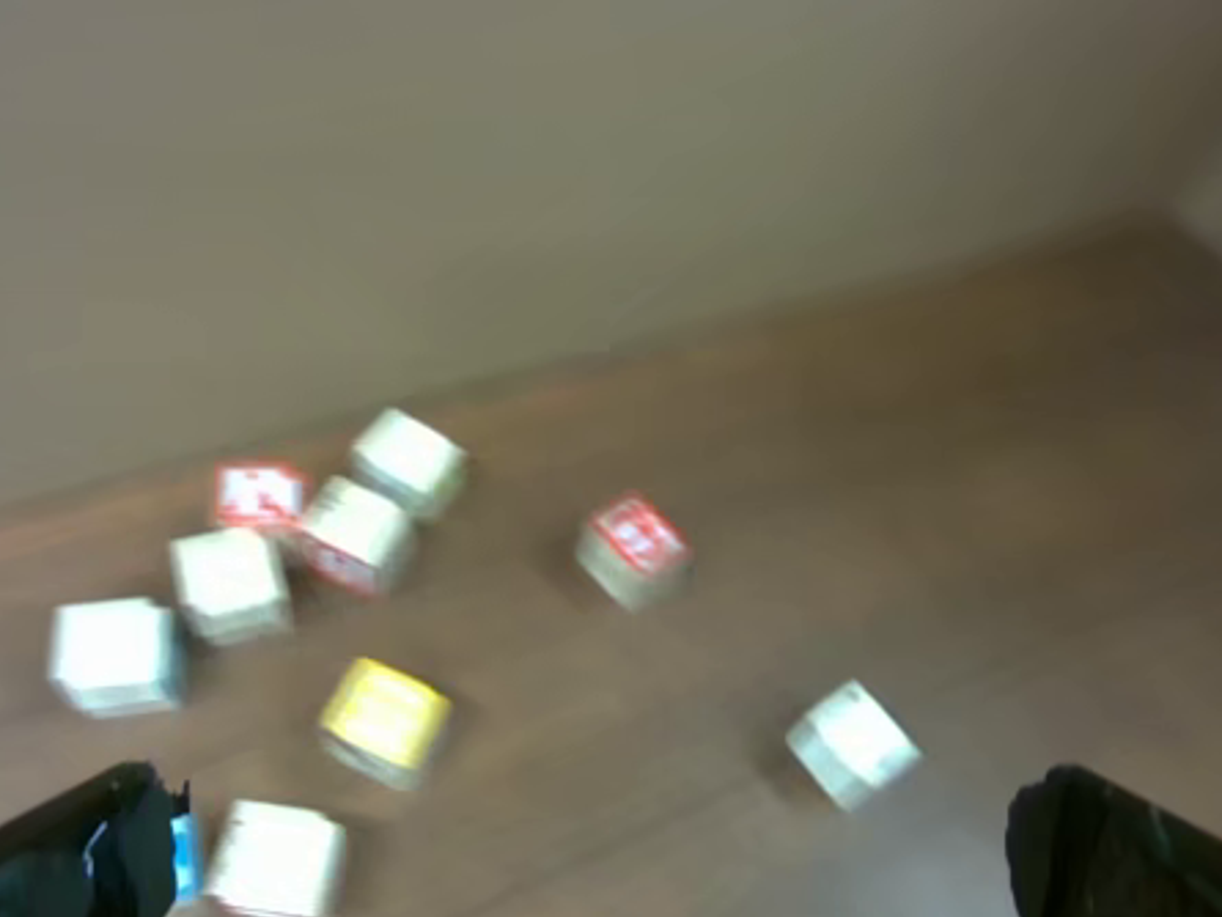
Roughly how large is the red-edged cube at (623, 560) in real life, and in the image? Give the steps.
Physical size ≈ 4.0 cm
Endpoints: (600, 584), (664, 520)
Apparent size = √((664 − 600)² + (584 − 520)²) = 91 px
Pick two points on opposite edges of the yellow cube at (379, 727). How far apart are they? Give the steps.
Physical size ≈ 3.6 cm
Endpoints: (360, 767), (405, 677)
Apparent size = √((405 − 360)² + (767 − 677)²) = 101 px
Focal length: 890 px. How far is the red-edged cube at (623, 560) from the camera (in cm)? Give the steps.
Depth = focal length × physical size ÷ apparent size = 890 × 4.0 ÷ 91 = 39.1 cm
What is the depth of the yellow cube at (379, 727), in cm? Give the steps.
Depth = focal length × physical size ÷ apparent size = 890 × 3.6 ÷ 101 = 31.7 cm
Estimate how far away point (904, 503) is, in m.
0.469
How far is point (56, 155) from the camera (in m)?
0.268
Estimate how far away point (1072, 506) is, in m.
0.492
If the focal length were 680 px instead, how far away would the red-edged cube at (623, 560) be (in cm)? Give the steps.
Depth = focal length × physical size ÷ apparent size = 680 × 4.0 ÷ 91 = 29.9 cm
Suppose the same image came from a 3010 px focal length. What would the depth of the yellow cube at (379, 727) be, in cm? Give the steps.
Depth = focal length × physical size ÷ apparent size = 3010 × 3.6 ÷ 101 = 107.3 cm
